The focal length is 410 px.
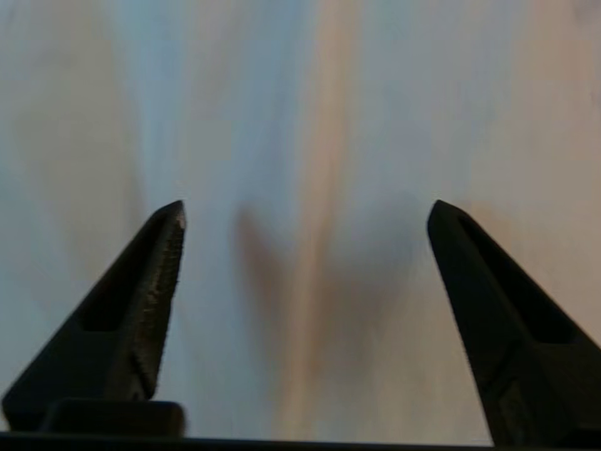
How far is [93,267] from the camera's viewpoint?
0.215 meters

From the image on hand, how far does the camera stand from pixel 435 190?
0.215 m

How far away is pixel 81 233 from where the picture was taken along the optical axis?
21.3cm

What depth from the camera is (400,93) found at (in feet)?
0.709

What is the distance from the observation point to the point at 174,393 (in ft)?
0.727

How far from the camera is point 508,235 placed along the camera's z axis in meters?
0.216

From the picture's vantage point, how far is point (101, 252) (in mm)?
213
